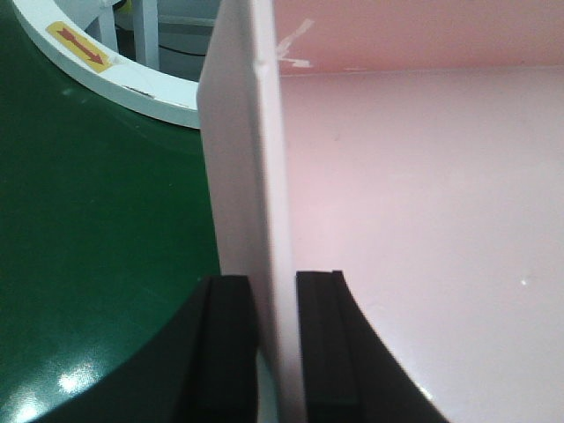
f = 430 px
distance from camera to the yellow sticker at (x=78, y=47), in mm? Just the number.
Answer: 484
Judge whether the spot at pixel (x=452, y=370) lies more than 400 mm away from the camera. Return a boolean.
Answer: false
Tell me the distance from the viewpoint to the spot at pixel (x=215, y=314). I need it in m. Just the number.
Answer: 0.094
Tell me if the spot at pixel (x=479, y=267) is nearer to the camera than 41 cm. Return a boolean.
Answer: true
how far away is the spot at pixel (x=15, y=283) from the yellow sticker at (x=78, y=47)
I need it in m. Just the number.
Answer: 0.261
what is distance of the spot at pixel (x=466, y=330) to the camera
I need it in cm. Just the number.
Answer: 21.1
